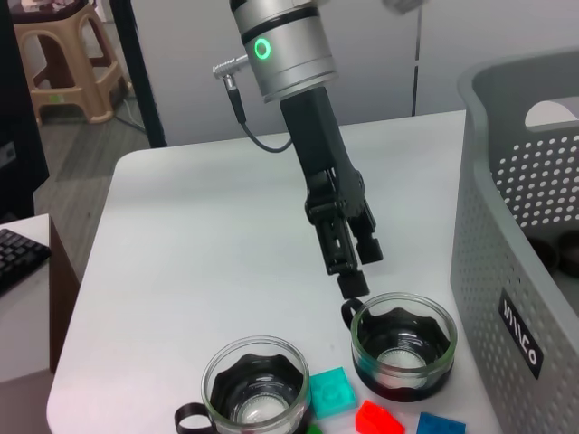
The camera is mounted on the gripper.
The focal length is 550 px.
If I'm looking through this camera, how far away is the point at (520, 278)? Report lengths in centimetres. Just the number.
30.3
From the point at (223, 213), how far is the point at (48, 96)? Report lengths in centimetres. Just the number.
193.9
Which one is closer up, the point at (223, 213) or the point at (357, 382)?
point at (357, 382)
